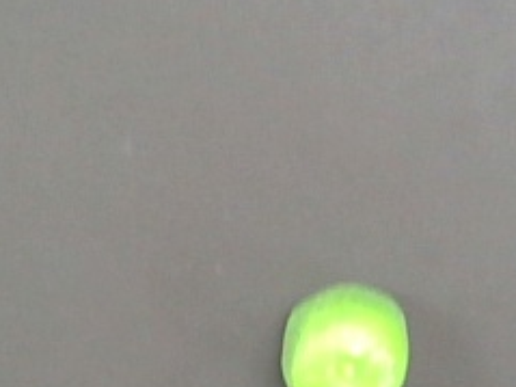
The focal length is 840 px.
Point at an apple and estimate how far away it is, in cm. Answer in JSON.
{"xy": [346, 357], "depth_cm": 42.1}
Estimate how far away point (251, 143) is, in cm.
47.0
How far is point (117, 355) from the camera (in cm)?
49.7
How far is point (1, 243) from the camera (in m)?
0.48
